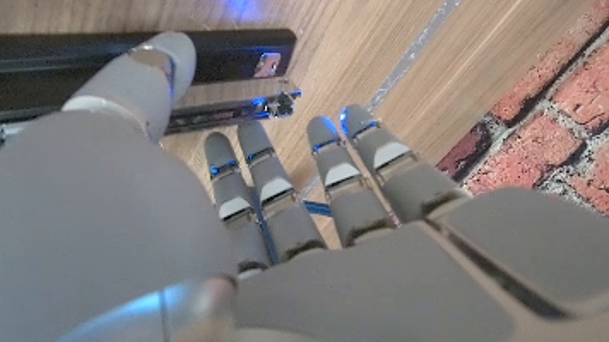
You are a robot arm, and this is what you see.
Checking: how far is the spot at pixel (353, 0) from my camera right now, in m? 0.225
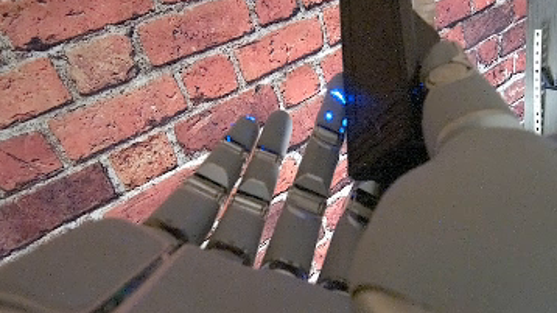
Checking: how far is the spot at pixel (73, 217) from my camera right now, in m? 0.538
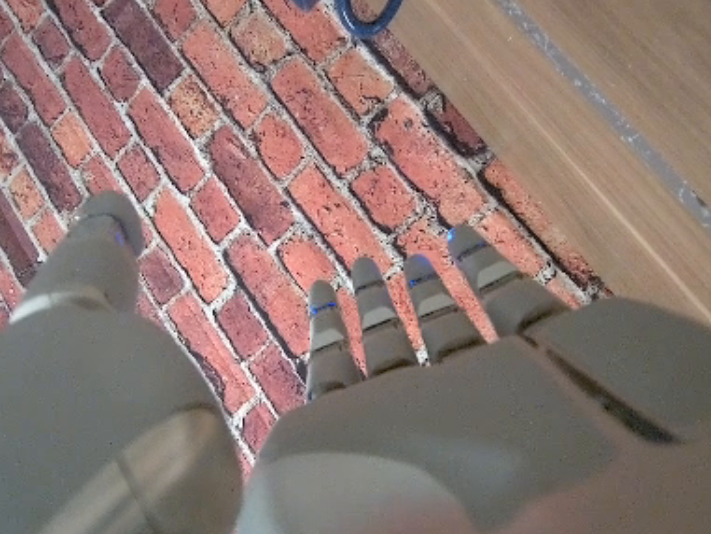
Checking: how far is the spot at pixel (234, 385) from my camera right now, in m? 0.613
